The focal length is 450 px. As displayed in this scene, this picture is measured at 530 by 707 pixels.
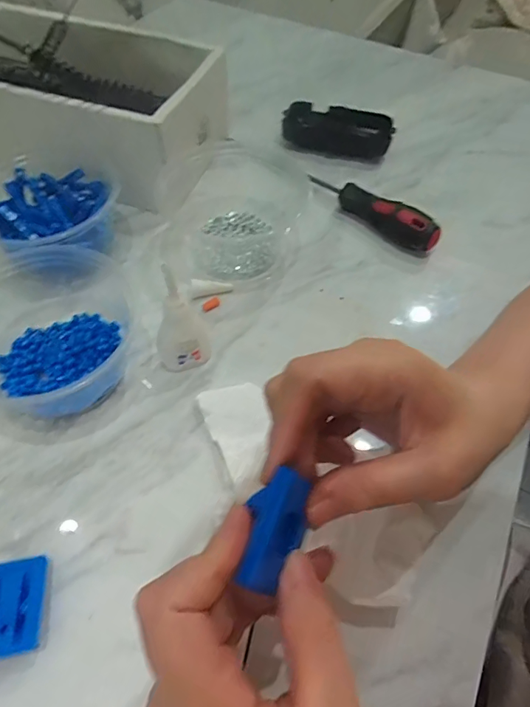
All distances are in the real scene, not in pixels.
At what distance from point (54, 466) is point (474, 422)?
23.8 centimetres

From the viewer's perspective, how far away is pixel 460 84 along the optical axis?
50.3cm

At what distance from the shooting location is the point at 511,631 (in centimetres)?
34.5

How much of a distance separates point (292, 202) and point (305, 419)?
290 mm

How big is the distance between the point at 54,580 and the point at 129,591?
40 mm

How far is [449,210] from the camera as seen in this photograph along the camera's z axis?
0.423 m

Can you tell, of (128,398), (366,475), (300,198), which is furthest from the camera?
(300,198)

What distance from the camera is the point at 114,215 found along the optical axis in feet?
1.322

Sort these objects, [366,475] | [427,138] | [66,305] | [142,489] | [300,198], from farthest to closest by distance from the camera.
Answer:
[427,138]
[300,198]
[66,305]
[142,489]
[366,475]

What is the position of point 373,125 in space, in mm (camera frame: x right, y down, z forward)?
(109, -231, 455)

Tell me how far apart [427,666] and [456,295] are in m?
0.259

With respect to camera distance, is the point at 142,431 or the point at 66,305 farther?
the point at 66,305

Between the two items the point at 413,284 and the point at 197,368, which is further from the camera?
the point at 413,284

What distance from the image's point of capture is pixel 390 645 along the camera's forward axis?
23.2 cm

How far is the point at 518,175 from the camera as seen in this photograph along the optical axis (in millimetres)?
466

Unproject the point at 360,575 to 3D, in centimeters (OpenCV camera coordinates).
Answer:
(5.0, 11.5, 23.4)

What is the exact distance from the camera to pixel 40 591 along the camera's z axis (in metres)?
0.232

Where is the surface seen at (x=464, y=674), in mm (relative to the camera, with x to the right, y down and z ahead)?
(101, 163, 228)

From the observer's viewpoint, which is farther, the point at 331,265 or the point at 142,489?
the point at 331,265

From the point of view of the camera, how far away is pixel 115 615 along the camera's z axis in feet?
0.771

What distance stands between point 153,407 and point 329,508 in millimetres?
158

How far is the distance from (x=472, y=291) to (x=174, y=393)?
0.834 ft

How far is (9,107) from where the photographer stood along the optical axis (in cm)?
35.8
